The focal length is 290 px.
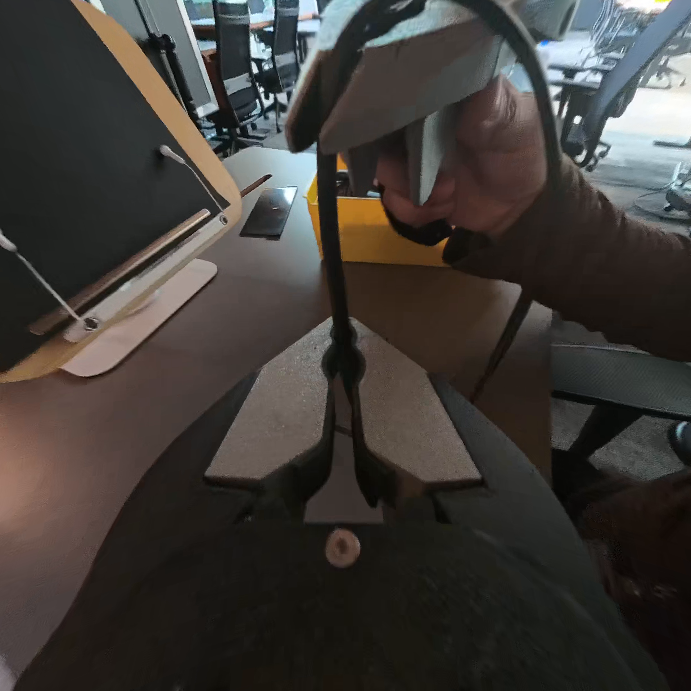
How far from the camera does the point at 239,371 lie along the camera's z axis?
0.326 m

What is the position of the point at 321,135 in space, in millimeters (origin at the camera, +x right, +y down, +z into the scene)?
(-6, -54, 75)

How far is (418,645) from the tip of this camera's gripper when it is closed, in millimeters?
126

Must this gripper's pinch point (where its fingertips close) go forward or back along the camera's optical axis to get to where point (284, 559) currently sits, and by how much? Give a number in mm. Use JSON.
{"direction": "back", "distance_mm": 104}

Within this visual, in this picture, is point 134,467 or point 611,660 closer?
point 611,660

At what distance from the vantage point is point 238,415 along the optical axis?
0.080 metres

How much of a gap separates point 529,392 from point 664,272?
144 mm

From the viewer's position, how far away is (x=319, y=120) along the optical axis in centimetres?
7.9

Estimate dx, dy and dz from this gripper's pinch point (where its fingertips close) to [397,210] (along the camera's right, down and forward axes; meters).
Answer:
(0.033, -0.070, 0.030)

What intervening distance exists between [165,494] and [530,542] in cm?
7.3

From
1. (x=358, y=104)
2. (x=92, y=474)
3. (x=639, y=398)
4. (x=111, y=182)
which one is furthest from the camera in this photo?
(x=639, y=398)

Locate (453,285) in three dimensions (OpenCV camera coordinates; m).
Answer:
(0.151, -0.085, 0.407)

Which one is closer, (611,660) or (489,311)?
(611,660)

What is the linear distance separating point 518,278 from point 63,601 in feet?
1.401

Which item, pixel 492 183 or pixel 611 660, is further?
pixel 492 183

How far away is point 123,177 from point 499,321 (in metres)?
0.445

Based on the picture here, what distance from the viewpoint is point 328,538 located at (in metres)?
0.052

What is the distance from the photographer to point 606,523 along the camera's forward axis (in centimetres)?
29.9

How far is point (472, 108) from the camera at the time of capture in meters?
0.124

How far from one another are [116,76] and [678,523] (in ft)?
2.228

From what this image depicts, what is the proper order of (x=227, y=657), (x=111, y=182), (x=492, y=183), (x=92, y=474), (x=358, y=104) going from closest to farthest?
(x=227, y=657), (x=358, y=104), (x=492, y=183), (x=92, y=474), (x=111, y=182)

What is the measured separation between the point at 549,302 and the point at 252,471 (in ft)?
0.995

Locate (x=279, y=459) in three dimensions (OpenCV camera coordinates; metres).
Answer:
(-0.016, 0.027, 0.069)

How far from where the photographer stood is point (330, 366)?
111 mm

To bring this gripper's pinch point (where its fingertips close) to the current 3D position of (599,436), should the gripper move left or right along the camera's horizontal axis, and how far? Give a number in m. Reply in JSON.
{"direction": "right", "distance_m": 0.420}

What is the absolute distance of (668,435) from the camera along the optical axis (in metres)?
1.030

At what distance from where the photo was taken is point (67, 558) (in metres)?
0.221
